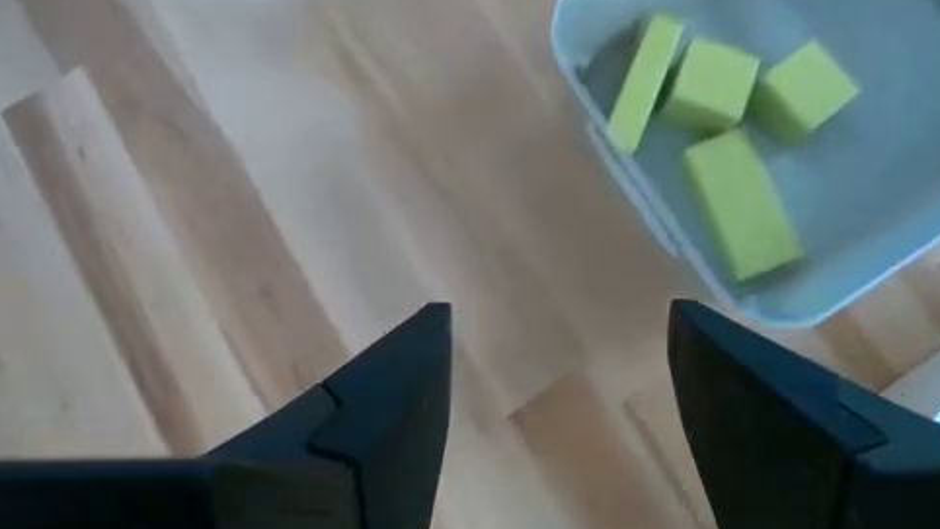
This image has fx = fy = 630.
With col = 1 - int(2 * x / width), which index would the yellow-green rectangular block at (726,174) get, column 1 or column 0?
Column 0
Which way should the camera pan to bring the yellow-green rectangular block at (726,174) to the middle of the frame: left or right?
Right
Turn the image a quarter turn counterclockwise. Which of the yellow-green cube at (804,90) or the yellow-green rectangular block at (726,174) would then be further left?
The yellow-green cube
